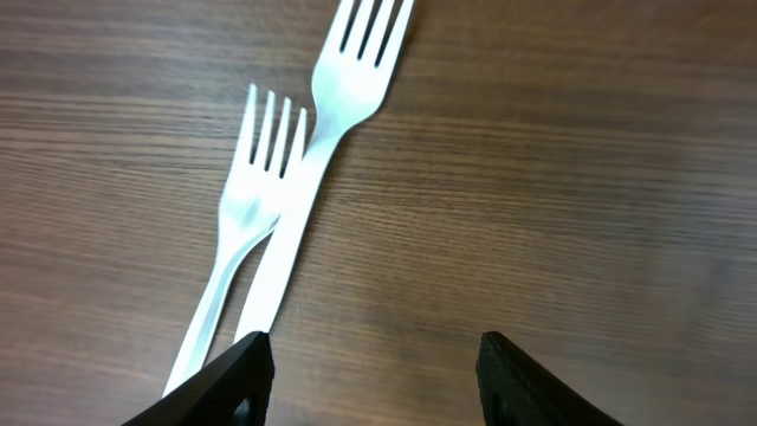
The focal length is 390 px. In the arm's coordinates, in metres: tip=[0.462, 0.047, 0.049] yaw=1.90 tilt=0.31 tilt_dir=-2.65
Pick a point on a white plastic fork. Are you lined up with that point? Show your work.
White plastic fork: at (253, 195)
Going straight down, the gripper lands at: (385, 274)
Error right in the picture: about -0.054 m
Error up in the picture: about 0.032 m
Picture right, in the arm's axes = (cos(yaw), sin(yaw)) = (cos(1.90), sin(1.90)) = (-0.323, 0.946)
Picture up, in the arm's axes = (-sin(yaw), cos(yaw)) = (-0.946, -0.323)
Move = error right * picture right + error up * picture up = -0.054 * (-0.323, 0.946) + 0.032 * (-0.946, -0.323) = (-0.013, -0.061) m
New position = tip + move = (0.462, 0.047) + (-0.013, -0.061) = (0.449, -0.014) m
Length of the move = sqrt((-0.013)^2 + (-0.061)^2) = 0.062 m
Lined up (within 0.02 m)? 0.062 >= 0.02, so no
